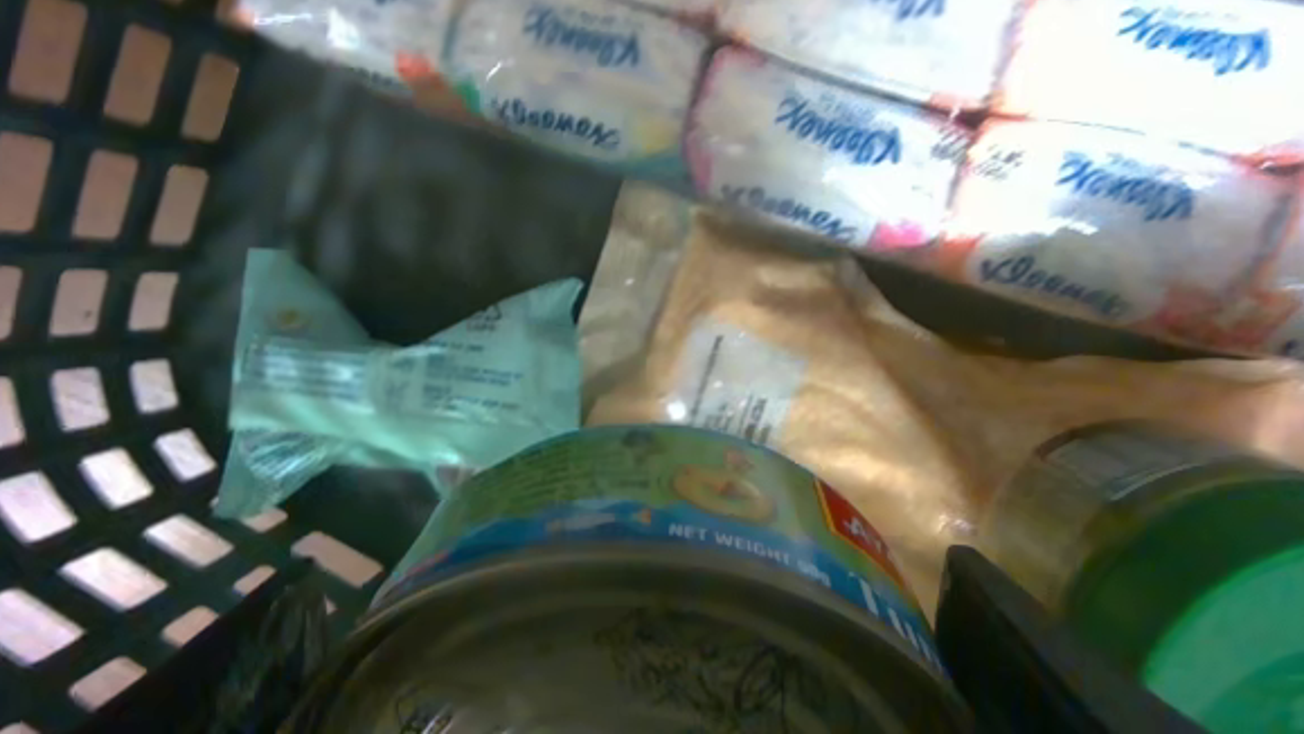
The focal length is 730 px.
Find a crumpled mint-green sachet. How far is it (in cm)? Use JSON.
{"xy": [381, 383], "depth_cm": 18.9}
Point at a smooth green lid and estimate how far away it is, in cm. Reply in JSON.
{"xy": [1235, 622], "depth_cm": 9.9}
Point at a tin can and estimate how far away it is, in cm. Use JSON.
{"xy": [652, 577], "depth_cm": 6.4}
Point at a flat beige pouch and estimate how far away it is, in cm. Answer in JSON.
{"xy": [787, 395], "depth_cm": 19.5}
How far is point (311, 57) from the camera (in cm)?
16.7
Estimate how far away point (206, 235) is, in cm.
23.4
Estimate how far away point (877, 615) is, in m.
0.066
